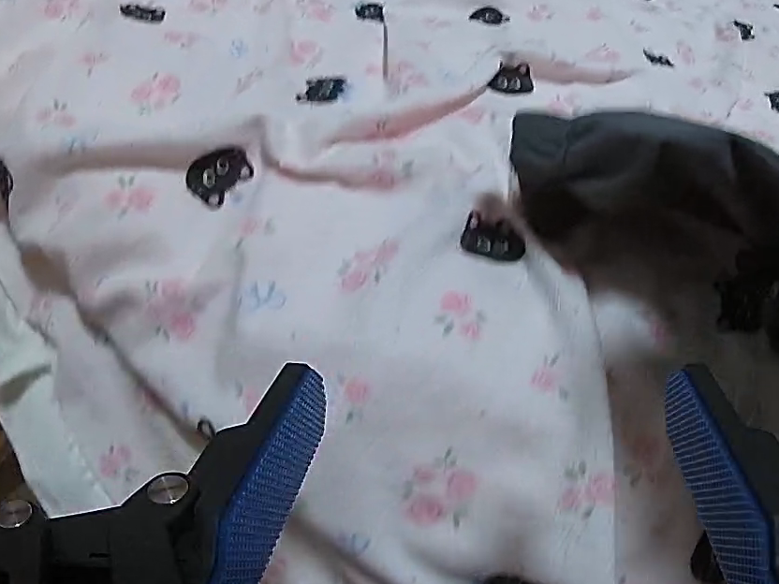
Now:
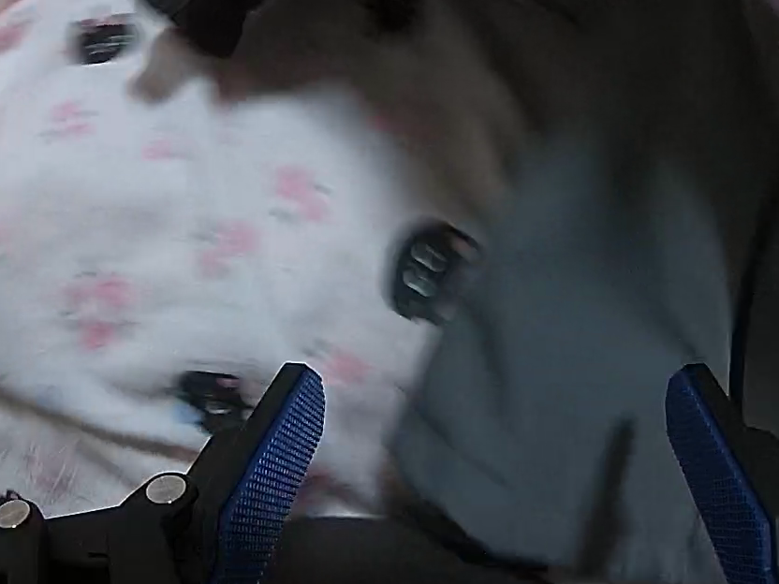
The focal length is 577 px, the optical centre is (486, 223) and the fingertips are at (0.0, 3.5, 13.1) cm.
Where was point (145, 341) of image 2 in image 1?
[470, 531]
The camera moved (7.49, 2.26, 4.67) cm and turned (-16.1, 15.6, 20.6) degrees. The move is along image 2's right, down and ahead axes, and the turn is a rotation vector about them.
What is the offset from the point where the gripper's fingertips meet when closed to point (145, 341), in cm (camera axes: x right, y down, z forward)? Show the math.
In image 1: (470, 531)
Lens distortion: too large to triangulate
Depth ~ 14.3 cm
Right of the camera ~ -9.8 cm
Down from the camera ~ 3.4 cm
Offset = (right, down, depth) - fingertips = (-9.8, 3.4, 14.3) - (0.0, 3.5, 13.1) = (-9.8, -0.1, 1.2) cm
Would the fingertips close on that exact spot? no
